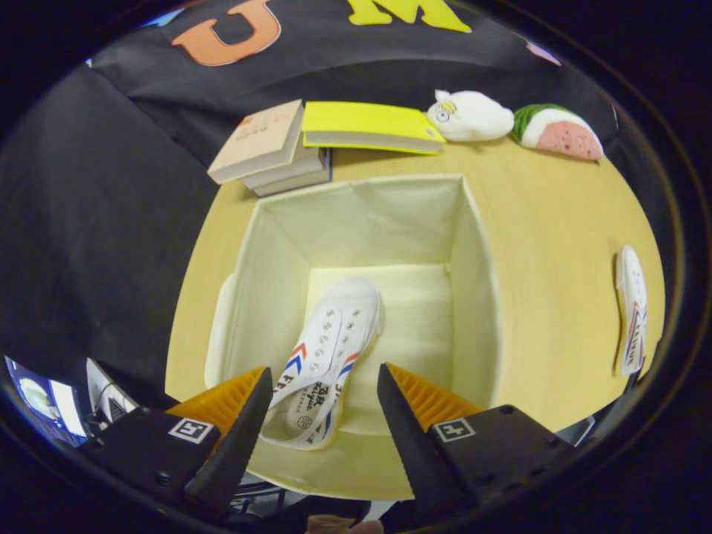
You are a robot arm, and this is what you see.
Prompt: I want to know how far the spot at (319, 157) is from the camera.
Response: 36.2 cm.

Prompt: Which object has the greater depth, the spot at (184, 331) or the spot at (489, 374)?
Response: The spot at (184, 331).

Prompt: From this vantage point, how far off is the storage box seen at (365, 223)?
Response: 24.4 cm.

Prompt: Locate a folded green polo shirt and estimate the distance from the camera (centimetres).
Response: No folded green polo shirt in this image.

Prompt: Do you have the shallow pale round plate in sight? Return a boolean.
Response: False

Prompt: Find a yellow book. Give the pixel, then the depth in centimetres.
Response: (370, 125), 36.1 cm

